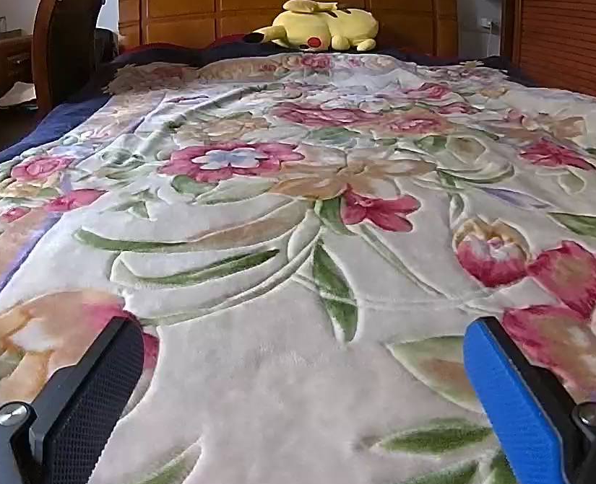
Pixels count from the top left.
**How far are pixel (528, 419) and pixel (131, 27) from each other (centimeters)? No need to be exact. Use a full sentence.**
Taking depth into account, pixel (528, 419) and pixel (131, 27) are 190 centimeters apart.

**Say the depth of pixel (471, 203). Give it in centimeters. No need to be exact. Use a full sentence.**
Seen from the camera, pixel (471, 203) lies at a depth of 50 centimeters.

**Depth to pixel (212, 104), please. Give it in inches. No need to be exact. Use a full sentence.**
Pixel (212, 104) sits 39 inches from the camera.

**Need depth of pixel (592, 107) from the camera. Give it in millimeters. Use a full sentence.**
Along the camera's viewing axis, pixel (592, 107) is 769 millimeters out.

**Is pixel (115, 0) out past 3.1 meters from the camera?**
Nope.

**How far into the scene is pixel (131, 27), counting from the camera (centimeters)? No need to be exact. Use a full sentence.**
The z-distance from the camera to pixel (131, 27) is 158 centimeters.

